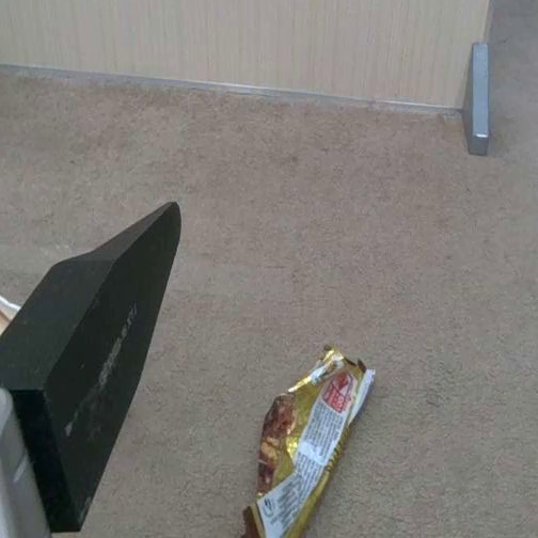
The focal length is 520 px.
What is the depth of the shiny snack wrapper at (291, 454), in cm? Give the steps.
Physical size ≈ 6.9 cm
Endpoints: (259, 440), (332, 473)
Size in the image = √((332 − 259)² + (473 − 440)²) = 80 px
Depth = focal length × physical size / size in the image = 520 × 6.9 / 80 = 44.9 cm
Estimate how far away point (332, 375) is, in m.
0.507
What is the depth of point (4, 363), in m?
0.081
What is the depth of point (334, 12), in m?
0.976
